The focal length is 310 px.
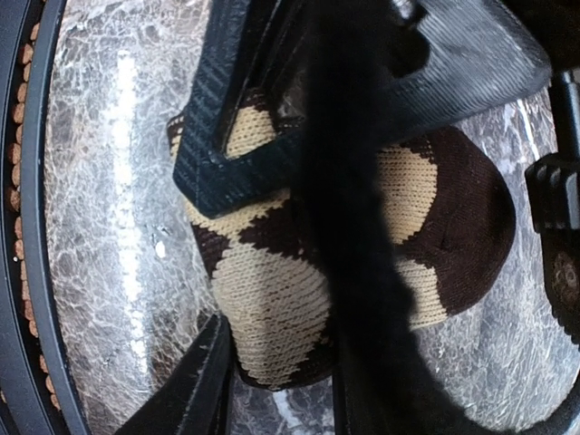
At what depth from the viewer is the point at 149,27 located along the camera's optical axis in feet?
0.29

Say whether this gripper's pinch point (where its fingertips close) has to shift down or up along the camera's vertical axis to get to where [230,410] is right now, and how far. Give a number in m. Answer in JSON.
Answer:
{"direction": "down", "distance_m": 0.023}

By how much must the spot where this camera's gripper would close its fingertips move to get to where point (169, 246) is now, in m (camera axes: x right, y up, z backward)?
(-0.036, 0.021, -0.013)

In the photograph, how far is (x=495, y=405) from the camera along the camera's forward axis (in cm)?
12.9

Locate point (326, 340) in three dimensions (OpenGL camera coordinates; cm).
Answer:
(1.3, -3.4, -8.1)

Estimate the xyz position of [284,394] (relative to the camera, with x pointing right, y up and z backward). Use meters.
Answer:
(0.001, -0.065, -0.102)

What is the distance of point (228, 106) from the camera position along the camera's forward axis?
0.06 meters

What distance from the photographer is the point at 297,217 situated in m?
0.08

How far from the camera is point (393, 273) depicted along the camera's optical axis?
92 mm

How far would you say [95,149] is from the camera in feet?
0.29

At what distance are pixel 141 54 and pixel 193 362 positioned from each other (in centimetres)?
9.6

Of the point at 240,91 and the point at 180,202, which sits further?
the point at 180,202

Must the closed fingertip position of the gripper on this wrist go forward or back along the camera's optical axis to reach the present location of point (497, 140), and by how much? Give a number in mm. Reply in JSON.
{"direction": "forward", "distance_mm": 41}

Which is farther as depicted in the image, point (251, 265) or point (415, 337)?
point (415, 337)

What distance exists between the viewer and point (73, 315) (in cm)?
8.7

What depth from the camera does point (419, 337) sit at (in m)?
0.11

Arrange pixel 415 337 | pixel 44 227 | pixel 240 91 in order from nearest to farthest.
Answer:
pixel 240 91 < pixel 44 227 < pixel 415 337

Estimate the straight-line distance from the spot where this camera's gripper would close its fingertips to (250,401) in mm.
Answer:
43

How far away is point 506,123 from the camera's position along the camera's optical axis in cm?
12.3

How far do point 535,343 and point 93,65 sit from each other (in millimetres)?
259

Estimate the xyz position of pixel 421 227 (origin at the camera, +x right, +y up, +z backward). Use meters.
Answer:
(0.046, -0.003, -0.094)

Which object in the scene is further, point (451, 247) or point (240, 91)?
point (451, 247)

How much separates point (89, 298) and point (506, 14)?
126 mm

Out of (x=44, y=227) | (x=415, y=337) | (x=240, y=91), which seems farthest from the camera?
(x=415, y=337)

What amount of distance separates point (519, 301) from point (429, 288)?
9.0cm

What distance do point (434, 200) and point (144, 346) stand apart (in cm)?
10.8

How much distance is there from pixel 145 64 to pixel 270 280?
0.267 ft
